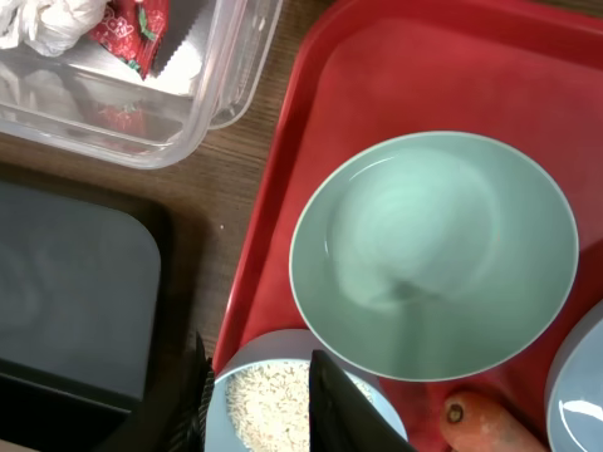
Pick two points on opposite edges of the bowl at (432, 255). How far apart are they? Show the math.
Physical span ≈ 12.1 cm
Opposite edges: (290, 280), (575, 232)
Apparent span = sqrt((575 - 290)^2 + (280 - 232)^2) = 289 px
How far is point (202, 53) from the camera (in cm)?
20.4
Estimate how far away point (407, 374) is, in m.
0.202
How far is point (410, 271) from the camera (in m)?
0.229
